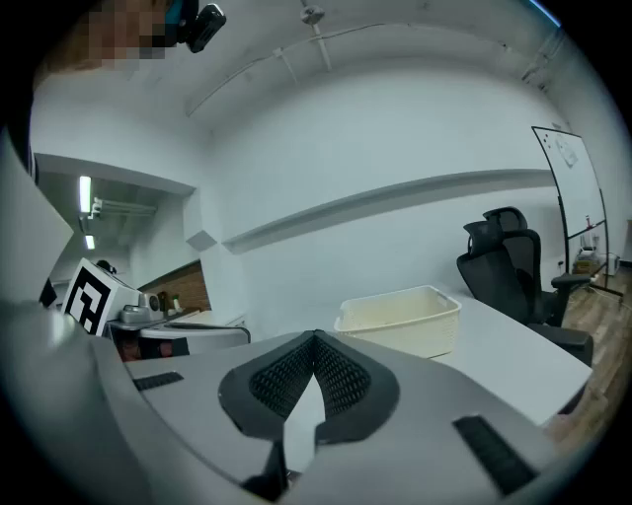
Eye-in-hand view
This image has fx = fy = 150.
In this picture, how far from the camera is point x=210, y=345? Point x=210, y=345 appears at a camera distance of 11.3 centimeters.
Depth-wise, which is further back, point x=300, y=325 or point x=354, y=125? Comparing point x=354, y=125 and point x=300, y=325, the more distant object is point x=354, y=125.
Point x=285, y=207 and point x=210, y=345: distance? From point x=285, y=207 to point x=210, y=345 it is 117.3 centimeters.
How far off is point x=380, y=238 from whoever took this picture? The range from the camera to point x=380, y=238 is 110.4 centimeters.
